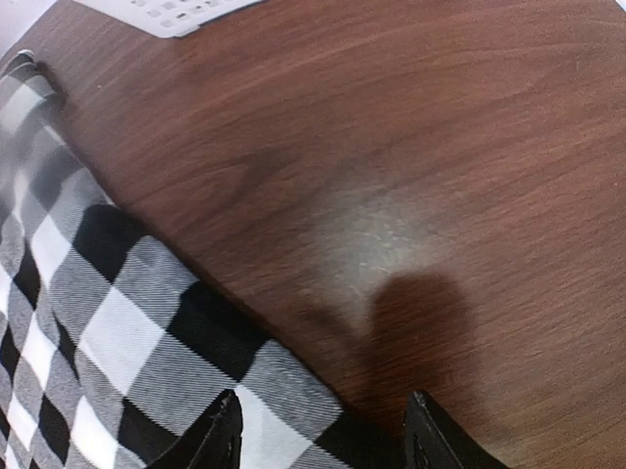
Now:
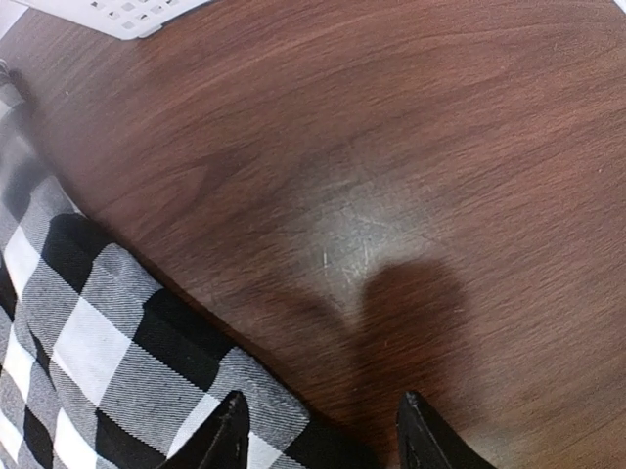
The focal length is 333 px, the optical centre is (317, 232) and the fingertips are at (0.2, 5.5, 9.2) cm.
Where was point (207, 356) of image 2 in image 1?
[242, 347]
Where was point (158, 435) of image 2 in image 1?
[186, 424]
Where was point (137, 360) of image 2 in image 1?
[170, 350]
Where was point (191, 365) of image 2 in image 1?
[225, 356]
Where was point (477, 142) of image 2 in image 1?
[506, 153]
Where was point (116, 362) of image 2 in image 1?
[148, 351]
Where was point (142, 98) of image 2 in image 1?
[179, 95]
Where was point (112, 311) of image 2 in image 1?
[146, 301]
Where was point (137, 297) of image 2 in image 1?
[173, 288]
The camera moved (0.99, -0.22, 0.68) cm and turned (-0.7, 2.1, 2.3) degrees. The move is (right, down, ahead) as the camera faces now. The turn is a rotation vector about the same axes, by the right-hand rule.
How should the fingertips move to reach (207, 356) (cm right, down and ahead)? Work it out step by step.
In image 1: (242, 347)
Lens distortion: too large to triangulate
Depth ≈ 11.4 cm
Right of the camera ≈ -4.1 cm
Down from the camera ≈ 4.6 cm
From the fingertips = (right, down, depth) - fingertips = (-4.1, 4.6, 11.4) - (0.2, 5.5, 9.2) = (-4.3, -0.9, 2.2) cm
Between the fingers? no
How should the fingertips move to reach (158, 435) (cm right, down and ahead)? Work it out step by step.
In image 1: (186, 424)
Lens distortion: too large to triangulate
Depth ≈ 11.0 cm
Right of the camera ≈ -6.7 cm
Down from the camera ≈ 8.5 cm
From the fingertips = (right, down, depth) - fingertips = (-6.7, 8.5, 11.0) - (0.2, 5.5, 9.2) = (-6.9, 3.0, 1.8) cm
Between the fingers? no
